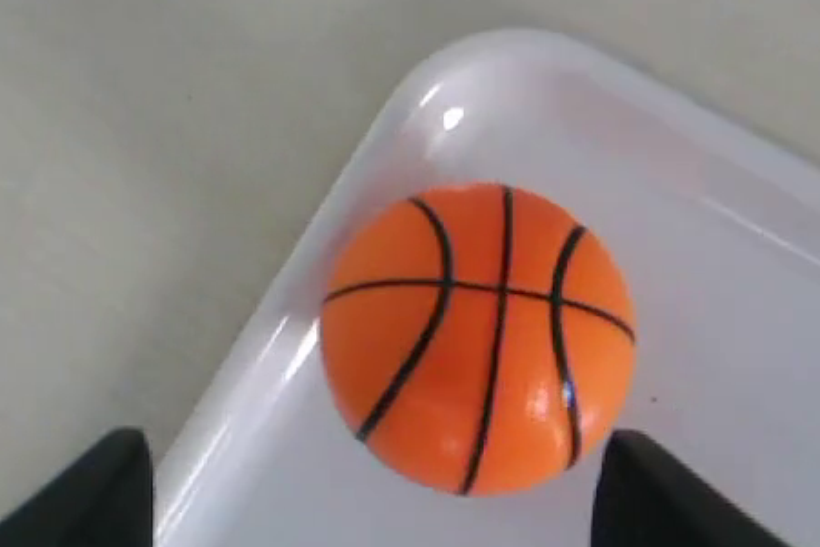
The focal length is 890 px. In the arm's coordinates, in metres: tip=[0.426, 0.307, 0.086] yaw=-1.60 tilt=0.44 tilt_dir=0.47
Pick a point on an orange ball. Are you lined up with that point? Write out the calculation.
Orange ball: at (477, 335)
Spot straight below the gripper: (415, 453)
Error right in the image ≈ 0.010 m
Error up in the image ≈ 0.020 m
Image right, in the arm's axes = (cos(yaw), sin(yaw)) = (cos(-1.60), sin(-1.60)) = (-0.029, -1.000)
Image up, in the arm's axes = (-sin(yaw), cos(yaw)) = (1.000, -0.029)
Move = error right × image right + error up × image up = 0.010 × (-0.029, -1.000) + 0.020 × (1.000, -0.029) = (0.020, -0.011) m
New position = tip + move = (0.426, 0.307) + (0.020, -0.011) = (0.446, 0.296) m
Length of the move = √(0.020² + (-0.011)²) = 0.023 m
Lined up (within 0.02 m)? 0.023 ≥ 0.02, so no
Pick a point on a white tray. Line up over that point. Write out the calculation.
White tray: at (786, 460)
Spot straight below the gripper: (415, 453)
Error right in the image ≈ 0.069 m
Error up in the image ≈ -0.007 m
Image right, in the arm's axes = (cos(yaw), sin(yaw)) = (cos(-1.60), sin(-1.60)) = (-0.029, -1.000)
Image up, in the arm's axes = (-sin(yaw), cos(yaw)) = (1.000, -0.029)
Move = error right × image right + error up × image up = 0.069 × (-0.029, -1.000) + (-0.007) × (1.000, -0.029) = (-0.009, -0.069) m
New position = tip + move = (0.426, 0.307) + (-0.009, -0.069) = (0.417, 0.238) m
Length of the move = √((-0.009)² + (-0.069)²) = 0.070 m
Already lined up (within 0.02 m)? 0.070 ≥ 0.02, so no
